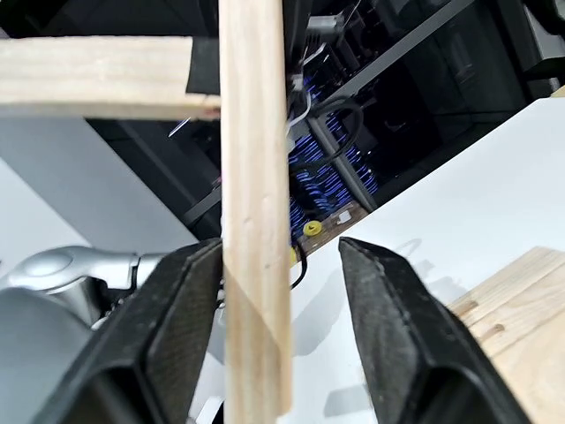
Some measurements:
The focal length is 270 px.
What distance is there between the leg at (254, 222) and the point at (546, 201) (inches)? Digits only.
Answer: 17.4
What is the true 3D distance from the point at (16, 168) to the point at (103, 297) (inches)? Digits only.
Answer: 36.5
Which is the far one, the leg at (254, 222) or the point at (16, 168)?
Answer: point at (16, 168)
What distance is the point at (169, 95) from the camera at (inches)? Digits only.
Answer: 4.5
